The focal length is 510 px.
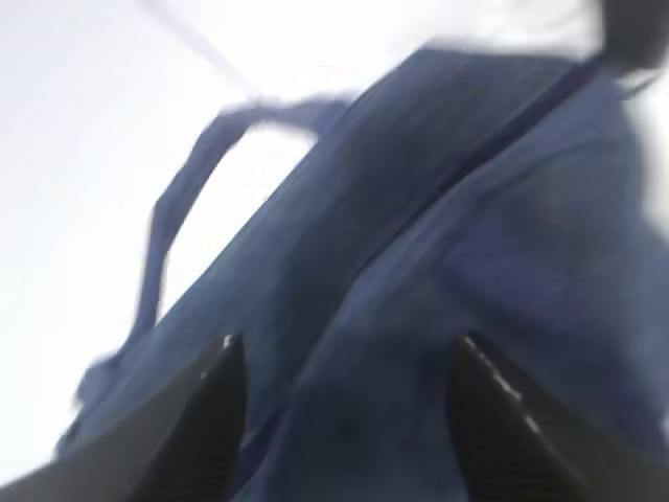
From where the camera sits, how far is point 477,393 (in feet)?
0.363

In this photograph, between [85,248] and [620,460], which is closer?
[620,460]

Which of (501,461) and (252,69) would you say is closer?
(501,461)

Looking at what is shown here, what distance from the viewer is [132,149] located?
1.510ft

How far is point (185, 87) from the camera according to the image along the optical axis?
1.592ft

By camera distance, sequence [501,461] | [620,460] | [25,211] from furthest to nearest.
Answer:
[25,211] > [501,461] > [620,460]

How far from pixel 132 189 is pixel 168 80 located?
4.20 inches

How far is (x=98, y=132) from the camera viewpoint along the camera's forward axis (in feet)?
1.453

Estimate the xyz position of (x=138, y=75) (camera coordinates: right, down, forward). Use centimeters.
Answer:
(-17.4, -14.0, 45.9)

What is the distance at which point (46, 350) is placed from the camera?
0.434 metres

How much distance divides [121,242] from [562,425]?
44.2 cm

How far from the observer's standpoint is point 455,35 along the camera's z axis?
384 mm

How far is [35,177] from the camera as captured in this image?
0.418 m

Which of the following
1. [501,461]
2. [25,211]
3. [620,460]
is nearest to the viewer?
[620,460]

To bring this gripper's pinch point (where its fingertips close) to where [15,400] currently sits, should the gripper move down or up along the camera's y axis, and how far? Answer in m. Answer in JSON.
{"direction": "down", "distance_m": 0.105}

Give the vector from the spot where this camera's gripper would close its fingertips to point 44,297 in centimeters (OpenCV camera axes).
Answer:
(-24.0, 2.0, 30.4)

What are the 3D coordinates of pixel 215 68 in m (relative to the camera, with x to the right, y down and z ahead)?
(-0.115, -0.160, 0.500)

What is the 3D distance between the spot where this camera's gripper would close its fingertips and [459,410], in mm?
31

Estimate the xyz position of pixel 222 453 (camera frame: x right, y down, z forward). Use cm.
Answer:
(-2.5, 4.9, 11.7)

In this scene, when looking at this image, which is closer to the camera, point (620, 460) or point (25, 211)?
point (620, 460)

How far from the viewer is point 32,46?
0.418m

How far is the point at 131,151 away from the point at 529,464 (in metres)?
0.445

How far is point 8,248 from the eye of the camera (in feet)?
1.332

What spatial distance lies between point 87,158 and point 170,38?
0.133m

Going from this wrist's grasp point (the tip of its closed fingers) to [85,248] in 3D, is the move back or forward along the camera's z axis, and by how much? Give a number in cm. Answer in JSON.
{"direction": "forward", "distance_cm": 32.0}
